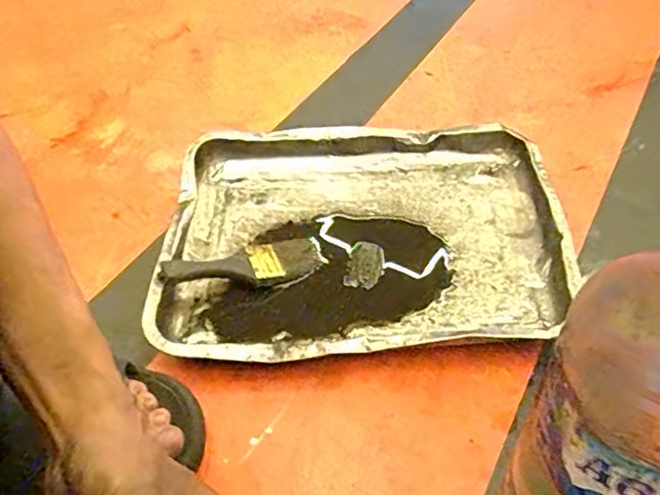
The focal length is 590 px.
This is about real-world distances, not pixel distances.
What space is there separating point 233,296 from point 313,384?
12.5 cm

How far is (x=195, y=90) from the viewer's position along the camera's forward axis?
2.752 feet

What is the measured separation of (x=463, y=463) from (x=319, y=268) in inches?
9.29

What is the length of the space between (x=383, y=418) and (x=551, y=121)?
46.5 cm

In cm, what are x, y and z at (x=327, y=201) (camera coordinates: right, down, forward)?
(-0.2, -5.2, 66.4)

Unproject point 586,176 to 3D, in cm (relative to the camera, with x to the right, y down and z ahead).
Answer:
(30.4, -8.4, 68.7)

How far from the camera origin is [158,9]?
1010 millimetres

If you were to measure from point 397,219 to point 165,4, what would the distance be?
0.641 m

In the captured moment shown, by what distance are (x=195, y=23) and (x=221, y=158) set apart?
0.399 metres

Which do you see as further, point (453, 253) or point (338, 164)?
point (338, 164)

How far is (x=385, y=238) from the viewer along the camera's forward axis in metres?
0.628

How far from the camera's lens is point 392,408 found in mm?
495

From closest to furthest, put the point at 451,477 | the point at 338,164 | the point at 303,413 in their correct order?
the point at 451,477, the point at 303,413, the point at 338,164

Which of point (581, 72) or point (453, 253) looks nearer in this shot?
point (453, 253)

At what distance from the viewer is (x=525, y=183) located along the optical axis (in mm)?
633

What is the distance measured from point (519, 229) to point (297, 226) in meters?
0.233

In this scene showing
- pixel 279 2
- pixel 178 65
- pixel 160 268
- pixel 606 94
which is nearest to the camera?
pixel 160 268

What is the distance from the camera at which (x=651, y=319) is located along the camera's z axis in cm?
20.7

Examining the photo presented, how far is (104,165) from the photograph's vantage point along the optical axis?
748mm

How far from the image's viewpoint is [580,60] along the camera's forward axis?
33.08 inches

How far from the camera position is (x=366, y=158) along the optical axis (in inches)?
27.06

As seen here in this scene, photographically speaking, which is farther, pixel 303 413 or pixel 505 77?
pixel 505 77

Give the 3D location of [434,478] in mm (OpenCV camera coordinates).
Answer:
(80, 177, 450)
